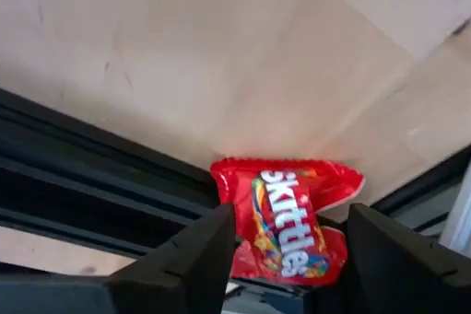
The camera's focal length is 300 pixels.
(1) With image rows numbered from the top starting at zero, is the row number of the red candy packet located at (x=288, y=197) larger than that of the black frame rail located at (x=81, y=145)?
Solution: yes
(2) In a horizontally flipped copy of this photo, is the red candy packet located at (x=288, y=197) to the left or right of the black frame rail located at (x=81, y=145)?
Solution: left
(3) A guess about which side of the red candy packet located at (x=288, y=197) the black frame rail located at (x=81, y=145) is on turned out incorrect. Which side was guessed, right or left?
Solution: right
